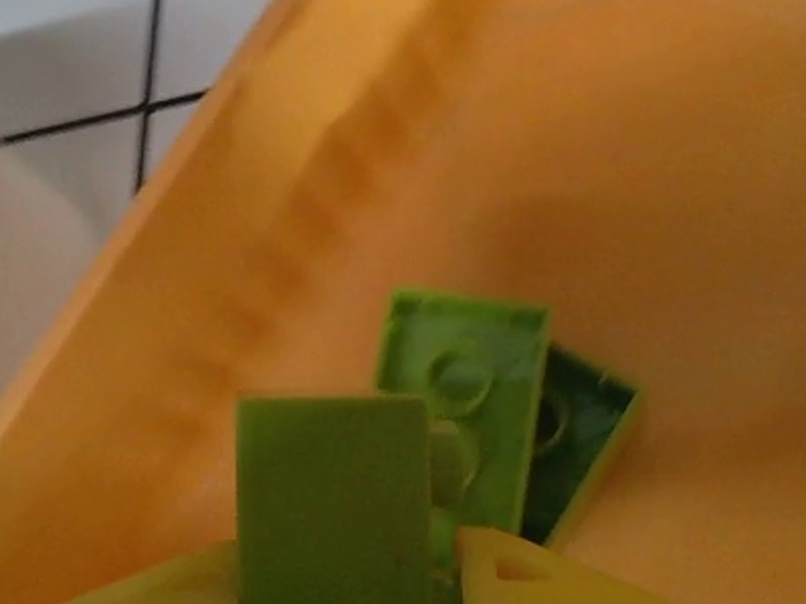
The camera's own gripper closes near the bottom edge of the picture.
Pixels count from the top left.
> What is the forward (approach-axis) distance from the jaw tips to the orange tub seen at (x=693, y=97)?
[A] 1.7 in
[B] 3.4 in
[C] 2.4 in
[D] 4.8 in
[D] 4.8 in
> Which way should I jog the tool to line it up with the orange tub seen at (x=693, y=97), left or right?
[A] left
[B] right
[B] right
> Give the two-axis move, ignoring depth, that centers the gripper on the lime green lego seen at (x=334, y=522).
0.1 in left / 0.8 in up
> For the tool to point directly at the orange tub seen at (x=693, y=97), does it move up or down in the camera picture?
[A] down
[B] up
[B] up
